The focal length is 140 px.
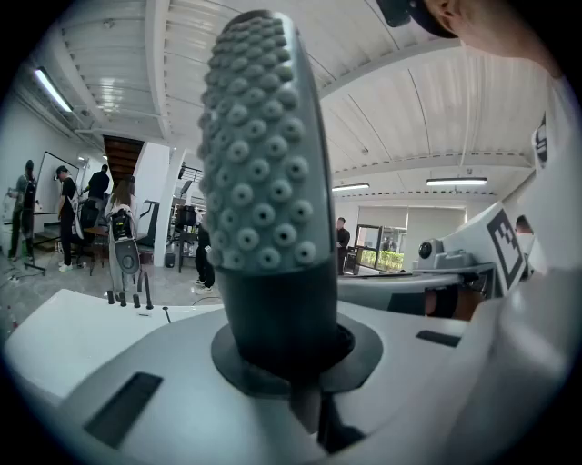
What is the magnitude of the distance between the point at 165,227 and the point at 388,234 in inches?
227.61

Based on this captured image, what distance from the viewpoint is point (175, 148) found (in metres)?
2.158

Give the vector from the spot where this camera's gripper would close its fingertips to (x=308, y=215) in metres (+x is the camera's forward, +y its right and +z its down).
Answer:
(-0.080, -0.004, -0.056)

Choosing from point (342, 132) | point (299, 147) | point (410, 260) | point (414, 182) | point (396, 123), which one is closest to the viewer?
point (299, 147)

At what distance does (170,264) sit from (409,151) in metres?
5.044

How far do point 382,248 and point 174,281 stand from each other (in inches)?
208.72

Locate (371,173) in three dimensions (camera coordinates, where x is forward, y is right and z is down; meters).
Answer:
(2.460, 1.631, -1.124)

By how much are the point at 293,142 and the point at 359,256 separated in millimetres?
4812

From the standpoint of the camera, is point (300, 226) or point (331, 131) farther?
point (331, 131)

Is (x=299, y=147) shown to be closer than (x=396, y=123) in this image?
Yes

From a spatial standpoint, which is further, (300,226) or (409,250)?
(409,250)

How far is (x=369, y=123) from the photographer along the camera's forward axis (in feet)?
4.705

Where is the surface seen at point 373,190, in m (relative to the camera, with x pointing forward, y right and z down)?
(3.704, 2.464, -1.138)

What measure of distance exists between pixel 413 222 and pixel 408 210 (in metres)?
0.369

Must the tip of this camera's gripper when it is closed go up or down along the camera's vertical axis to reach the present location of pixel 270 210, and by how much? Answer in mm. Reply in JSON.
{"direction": "up", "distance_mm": 57}

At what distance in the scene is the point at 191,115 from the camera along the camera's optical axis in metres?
1.613

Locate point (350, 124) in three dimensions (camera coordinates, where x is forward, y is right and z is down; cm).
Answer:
(158.1, 83.4, -146.2)

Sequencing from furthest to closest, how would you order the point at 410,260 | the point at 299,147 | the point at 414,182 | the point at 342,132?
the point at 410,260
the point at 414,182
the point at 342,132
the point at 299,147

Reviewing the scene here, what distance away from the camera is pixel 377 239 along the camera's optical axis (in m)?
3.998

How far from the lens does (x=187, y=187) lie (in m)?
2.940

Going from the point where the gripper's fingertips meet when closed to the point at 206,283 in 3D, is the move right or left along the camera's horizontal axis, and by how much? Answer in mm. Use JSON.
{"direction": "left", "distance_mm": 1386}

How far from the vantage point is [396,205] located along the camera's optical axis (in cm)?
350.2

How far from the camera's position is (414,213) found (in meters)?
3.128

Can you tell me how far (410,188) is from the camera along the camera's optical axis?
2.862 m

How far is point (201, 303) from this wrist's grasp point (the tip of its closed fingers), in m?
2.135

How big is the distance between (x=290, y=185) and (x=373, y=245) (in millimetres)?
4916

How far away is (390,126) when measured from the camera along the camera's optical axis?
4.467 ft
